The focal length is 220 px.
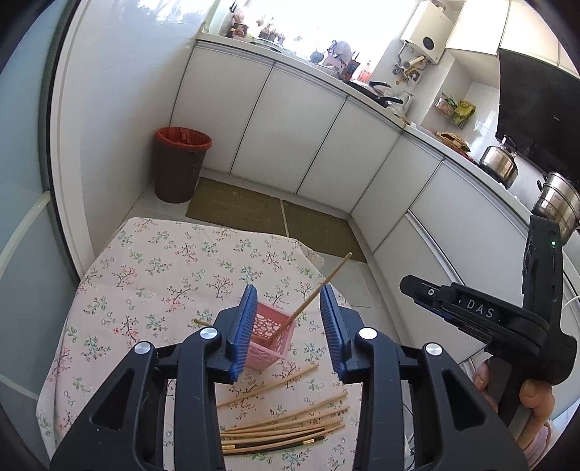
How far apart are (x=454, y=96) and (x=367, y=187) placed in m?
1.104

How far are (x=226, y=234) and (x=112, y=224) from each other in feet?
1.630

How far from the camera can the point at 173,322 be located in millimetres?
330

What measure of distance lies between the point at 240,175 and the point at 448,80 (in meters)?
1.669

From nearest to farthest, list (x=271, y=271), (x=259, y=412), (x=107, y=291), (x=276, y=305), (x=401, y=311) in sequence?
(x=259, y=412), (x=107, y=291), (x=276, y=305), (x=271, y=271), (x=401, y=311)

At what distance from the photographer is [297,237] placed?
1.147 m

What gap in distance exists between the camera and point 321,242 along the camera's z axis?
1204 mm

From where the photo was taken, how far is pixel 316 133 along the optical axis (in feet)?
3.533

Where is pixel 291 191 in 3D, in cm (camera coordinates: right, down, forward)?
(1.1, -27.2, 130.9)

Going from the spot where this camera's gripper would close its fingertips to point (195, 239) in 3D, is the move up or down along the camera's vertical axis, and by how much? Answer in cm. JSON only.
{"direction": "up", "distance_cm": 3.0}

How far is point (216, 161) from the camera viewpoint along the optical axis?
1116mm

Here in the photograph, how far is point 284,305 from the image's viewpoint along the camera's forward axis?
0.465 meters

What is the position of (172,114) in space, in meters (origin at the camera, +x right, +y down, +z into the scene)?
(-0.591, -0.618, 0.890)

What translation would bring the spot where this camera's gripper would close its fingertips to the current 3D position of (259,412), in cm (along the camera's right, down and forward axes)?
(-4.9, 24.4, 14.1)

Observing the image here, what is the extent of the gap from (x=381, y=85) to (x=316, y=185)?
799 mm

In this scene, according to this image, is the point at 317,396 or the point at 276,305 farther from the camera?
the point at 276,305

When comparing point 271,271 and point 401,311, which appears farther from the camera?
point 401,311

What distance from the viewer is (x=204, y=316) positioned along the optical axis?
0.367 m

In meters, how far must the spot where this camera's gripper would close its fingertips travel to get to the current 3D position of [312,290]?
0.425

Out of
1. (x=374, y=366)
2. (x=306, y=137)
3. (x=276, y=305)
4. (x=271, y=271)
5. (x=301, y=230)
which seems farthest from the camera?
(x=301, y=230)

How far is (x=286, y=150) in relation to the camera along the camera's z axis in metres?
1.126

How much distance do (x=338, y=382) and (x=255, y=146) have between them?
108.3 centimetres

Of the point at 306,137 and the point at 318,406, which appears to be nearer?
the point at 318,406

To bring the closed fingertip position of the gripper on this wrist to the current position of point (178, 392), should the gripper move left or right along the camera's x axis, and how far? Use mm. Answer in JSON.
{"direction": "left", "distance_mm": 35}

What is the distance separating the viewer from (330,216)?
147.3 centimetres

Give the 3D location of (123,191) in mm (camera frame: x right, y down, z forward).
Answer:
(-625, -171, 655)

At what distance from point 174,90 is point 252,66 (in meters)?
0.378
